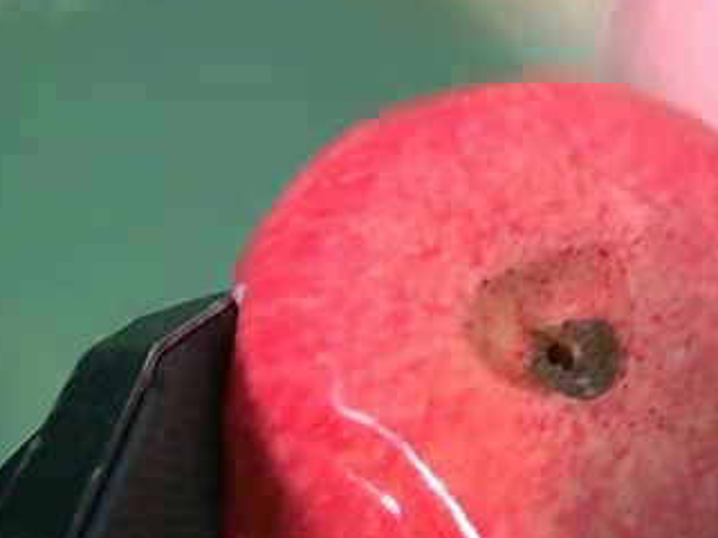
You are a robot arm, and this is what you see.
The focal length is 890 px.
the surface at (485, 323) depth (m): 0.080
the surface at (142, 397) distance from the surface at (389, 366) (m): 0.021
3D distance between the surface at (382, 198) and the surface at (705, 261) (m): 0.032
